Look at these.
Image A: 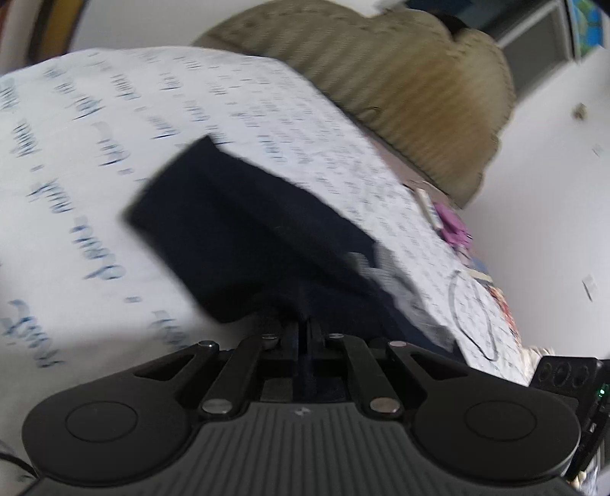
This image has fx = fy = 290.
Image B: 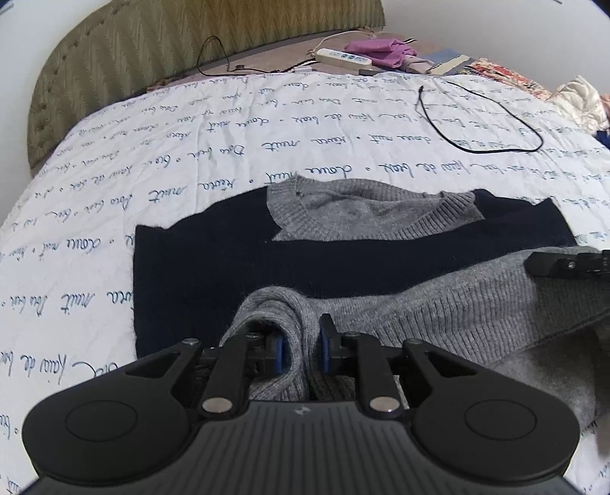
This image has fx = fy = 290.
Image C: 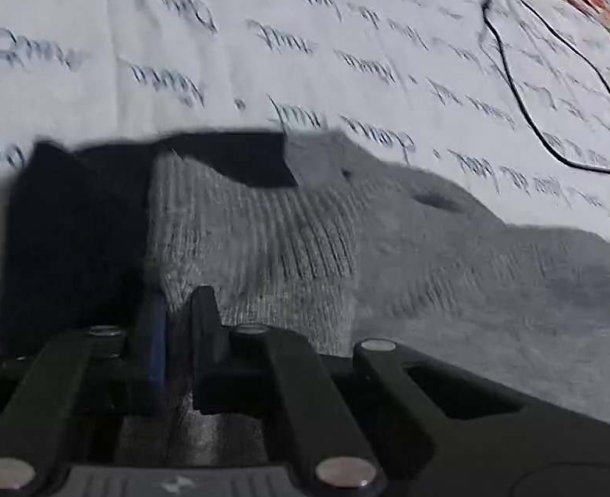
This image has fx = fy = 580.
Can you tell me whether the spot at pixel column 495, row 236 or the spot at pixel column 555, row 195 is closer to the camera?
The spot at pixel column 495, row 236.

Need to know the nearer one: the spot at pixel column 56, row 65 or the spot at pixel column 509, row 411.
The spot at pixel column 509, row 411.

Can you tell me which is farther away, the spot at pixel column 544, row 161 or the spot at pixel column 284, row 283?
The spot at pixel column 544, row 161.

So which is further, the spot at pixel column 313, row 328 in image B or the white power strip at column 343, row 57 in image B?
The white power strip at column 343, row 57 in image B.

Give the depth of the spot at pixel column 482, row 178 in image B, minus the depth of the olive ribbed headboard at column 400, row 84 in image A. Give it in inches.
-25.3 inches.

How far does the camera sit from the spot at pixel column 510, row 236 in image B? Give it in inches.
8.6 inches.

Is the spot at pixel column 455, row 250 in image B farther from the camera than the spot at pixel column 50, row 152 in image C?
Yes.

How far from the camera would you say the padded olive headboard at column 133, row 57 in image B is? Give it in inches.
22.4 inches.

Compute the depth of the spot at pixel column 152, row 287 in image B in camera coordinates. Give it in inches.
7.4 inches.

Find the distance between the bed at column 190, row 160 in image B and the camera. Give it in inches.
12.7 inches.

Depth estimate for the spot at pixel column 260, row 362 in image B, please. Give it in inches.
3.8 inches.

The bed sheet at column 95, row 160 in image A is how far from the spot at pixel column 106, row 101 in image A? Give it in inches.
3.3 inches.

